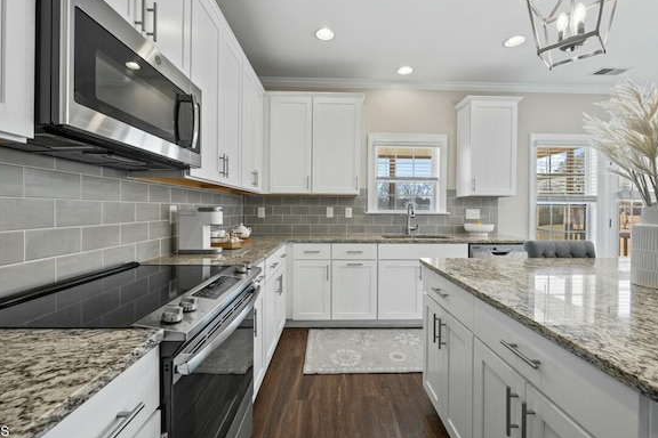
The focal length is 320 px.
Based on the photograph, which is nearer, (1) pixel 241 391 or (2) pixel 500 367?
(2) pixel 500 367

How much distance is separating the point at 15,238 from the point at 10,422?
34.9 inches

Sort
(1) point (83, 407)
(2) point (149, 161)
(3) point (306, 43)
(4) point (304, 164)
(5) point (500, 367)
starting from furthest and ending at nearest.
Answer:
1. (4) point (304, 164)
2. (3) point (306, 43)
3. (2) point (149, 161)
4. (5) point (500, 367)
5. (1) point (83, 407)

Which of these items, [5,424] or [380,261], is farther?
[380,261]

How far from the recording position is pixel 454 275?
1.47 m

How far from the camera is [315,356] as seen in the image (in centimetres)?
260

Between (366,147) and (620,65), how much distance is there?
2.69 meters

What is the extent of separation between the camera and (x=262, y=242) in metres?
2.83

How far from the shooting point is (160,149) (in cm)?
122

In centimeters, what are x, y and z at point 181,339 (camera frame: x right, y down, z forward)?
(-37, 30, 83)

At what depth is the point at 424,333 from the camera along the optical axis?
1930mm

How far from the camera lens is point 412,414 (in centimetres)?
190

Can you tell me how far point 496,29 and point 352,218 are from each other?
2.22 meters

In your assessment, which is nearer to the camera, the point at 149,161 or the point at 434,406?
the point at 149,161

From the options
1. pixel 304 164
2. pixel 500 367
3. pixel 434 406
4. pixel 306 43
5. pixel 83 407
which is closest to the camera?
pixel 83 407

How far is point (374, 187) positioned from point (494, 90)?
1823 mm

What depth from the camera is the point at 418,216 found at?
147 inches

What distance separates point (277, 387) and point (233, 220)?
5.77 feet

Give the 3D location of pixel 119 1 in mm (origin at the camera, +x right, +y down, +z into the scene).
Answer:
(-673, -702, 1035)

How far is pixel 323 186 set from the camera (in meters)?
3.38

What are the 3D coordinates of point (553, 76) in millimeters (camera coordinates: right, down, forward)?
(2531, -1604, 3535)

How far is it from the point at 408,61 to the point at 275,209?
2083 millimetres

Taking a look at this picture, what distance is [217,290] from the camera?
1.24 metres
